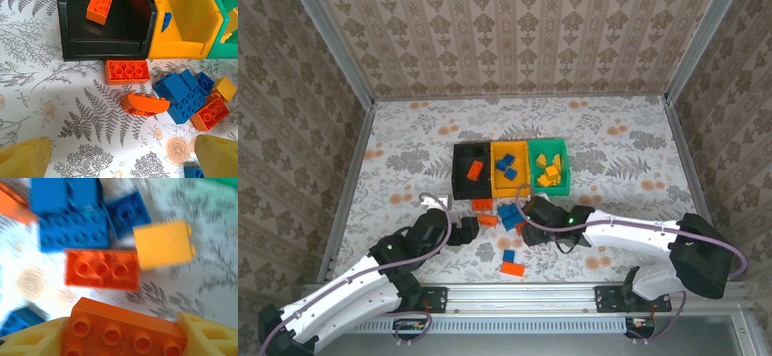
What's the camera's distance to pixel <165, 292> in inches? Answer: 5.4in
what depth is the orange brick @ <123, 320> at
(Unit: inches) Answer: 2.7in
Estimate the distance from the camera to pixel <108, 245>. (Unit: inches) Answer: 5.0in
What's the range from the camera to pixel <219, 224> in inches? Answer: 5.2in
How far is the orange brick @ <123, 320> away from pixel <108, 245> in inches? Answer: 2.9in
